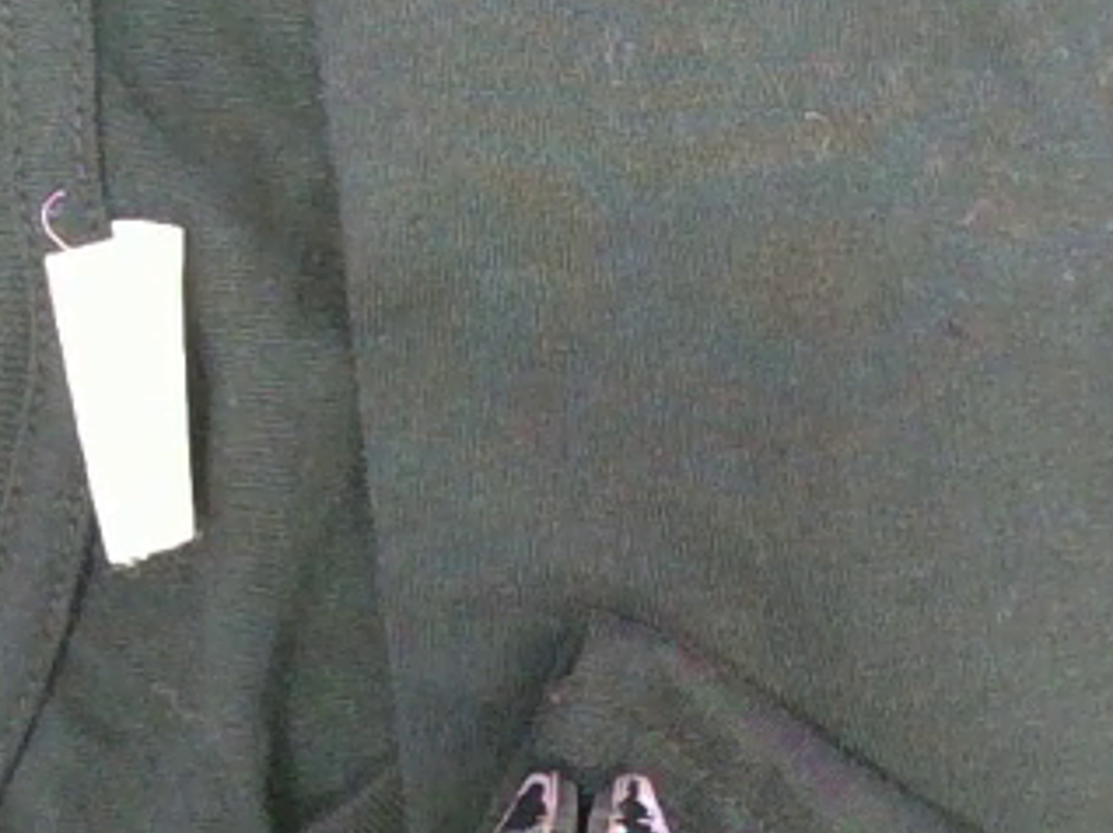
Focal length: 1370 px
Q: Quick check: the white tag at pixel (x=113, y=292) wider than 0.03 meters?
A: no
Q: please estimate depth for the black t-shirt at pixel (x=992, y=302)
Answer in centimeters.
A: Roughly 15.4 centimeters.
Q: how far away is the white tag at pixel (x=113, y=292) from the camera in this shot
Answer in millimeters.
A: About 140 millimeters from the camera.
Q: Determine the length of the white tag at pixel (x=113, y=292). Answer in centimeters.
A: Around 3.5 centimeters long.
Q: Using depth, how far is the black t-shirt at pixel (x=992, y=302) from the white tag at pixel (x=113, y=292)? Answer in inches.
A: ~3.7 inches
